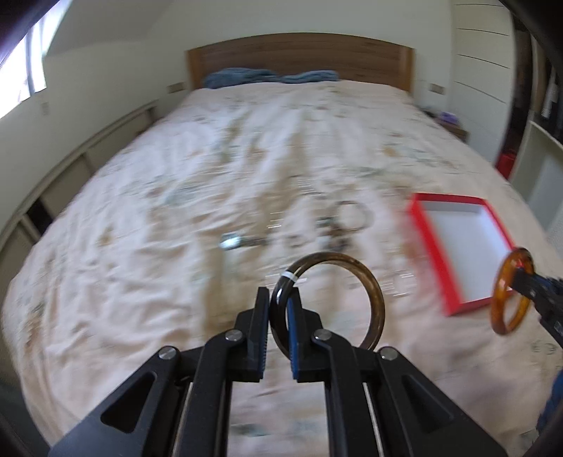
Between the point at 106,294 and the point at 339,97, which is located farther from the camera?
the point at 339,97

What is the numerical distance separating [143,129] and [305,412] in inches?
85.07

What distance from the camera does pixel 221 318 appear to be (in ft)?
0.761

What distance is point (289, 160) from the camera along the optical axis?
43.1cm

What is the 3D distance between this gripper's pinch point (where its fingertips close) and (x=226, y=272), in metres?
0.157

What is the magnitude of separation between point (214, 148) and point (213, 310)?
0.449 metres

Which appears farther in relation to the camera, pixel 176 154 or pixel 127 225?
pixel 176 154

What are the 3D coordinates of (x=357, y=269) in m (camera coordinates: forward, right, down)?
(0.126, 0.048, 0.020)

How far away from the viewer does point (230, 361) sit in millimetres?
70

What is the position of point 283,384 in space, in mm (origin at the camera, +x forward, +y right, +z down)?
(183, 5, 150)

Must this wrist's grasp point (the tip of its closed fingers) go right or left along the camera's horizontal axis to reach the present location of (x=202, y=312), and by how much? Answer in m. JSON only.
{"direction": "left", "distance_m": 0.086}

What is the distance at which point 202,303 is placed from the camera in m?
0.229

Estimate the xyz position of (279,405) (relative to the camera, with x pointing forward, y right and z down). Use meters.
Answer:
(0.165, 0.001, 0.166)

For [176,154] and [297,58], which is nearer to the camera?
[176,154]

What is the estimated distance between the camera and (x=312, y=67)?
127.1 cm

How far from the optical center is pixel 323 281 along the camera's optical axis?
26.3cm

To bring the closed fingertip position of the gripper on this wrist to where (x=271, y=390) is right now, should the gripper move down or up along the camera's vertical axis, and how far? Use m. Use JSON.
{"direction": "down", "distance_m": 0.120}

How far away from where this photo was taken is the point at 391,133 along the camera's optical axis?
0.610m

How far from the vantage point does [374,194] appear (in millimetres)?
355

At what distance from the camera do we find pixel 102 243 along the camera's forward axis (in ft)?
1.075

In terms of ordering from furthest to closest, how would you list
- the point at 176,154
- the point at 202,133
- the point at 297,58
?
the point at 297,58, the point at 202,133, the point at 176,154

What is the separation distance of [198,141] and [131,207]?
34.2cm

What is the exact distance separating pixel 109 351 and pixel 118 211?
0.337 metres

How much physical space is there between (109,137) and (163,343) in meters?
1.687

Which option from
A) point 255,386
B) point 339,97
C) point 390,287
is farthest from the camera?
point 339,97

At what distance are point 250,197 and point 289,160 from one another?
0.465 ft

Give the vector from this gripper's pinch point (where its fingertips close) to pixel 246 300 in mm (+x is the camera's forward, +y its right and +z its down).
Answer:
(121, -38, 42)
